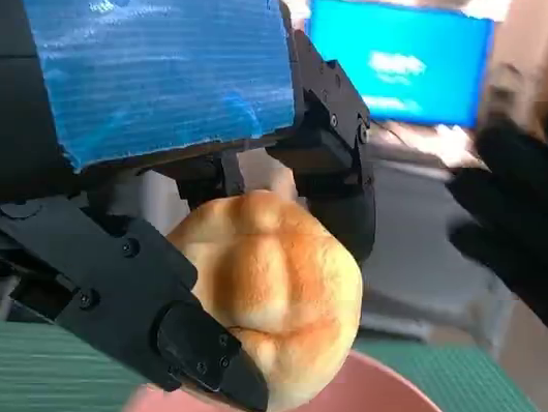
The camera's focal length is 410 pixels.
- What depth does the camera see the point at (525, 403) at? Use a full sentence.
- In camera coordinates, the point at (525, 403) has a depth of 39.8 cm.
- What's the depth of the point at (135, 304) in this frame? Use a full sentence.
- The point at (135, 304) appears at a camera distance of 9.4 cm.
- Compute the depth of the point at (449, 256) in camera coordinates. Use a full sentence.
- The z-distance from the camera to the point at (449, 256) is 105.3 cm.
- whats closer to the camera the point at (56, 391) or the point at (18, 334)
Use a full sentence.
- Comparing the point at (56, 391) and the point at (18, 334), the smaller distance from the camera belongs to the point at (56, 391).
